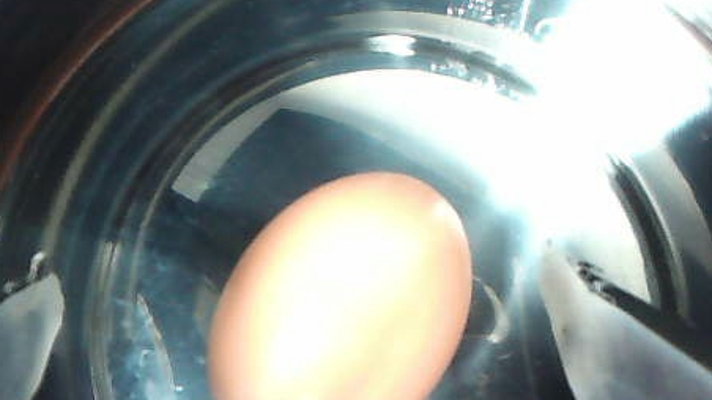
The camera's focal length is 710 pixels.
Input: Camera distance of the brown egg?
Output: ~11.5 centimeters
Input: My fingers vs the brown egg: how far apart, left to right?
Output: right by 0.6 centimeters
